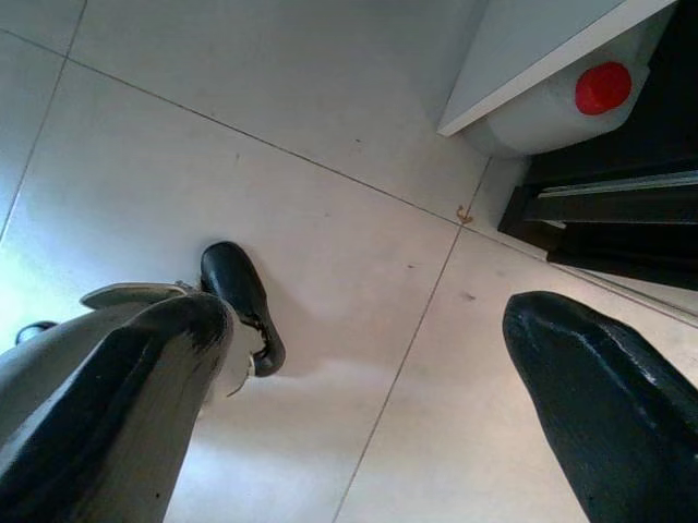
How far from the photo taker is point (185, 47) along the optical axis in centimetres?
57.2

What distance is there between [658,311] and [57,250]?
2.958 feet

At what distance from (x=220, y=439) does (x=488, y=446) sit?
0.410 m

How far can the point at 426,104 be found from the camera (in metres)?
0.608

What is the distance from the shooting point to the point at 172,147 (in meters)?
0.588

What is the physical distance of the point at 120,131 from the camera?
580 millimetres

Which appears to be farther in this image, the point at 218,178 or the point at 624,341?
the point at 218,178

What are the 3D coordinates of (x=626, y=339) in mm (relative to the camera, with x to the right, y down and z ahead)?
(45, 13, 70)

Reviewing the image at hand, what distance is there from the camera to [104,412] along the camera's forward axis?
0.197 feet

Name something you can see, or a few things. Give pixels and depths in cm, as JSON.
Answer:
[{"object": "white fridge door", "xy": [545, 56], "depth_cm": 34.6}, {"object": "red cap", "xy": [602, 88], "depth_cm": 38.7}]

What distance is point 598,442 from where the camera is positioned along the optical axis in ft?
0.232

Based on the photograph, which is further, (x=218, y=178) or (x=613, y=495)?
(x=218, y=178)

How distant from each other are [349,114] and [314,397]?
1.339 feet

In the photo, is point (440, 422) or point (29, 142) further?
point (440, 422)

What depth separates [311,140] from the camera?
60.1 cm

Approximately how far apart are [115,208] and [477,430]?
623 millimetres

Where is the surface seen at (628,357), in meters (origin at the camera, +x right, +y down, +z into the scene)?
(0.043, 0.015, 0.067)

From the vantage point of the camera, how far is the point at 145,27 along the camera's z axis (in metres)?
0.565
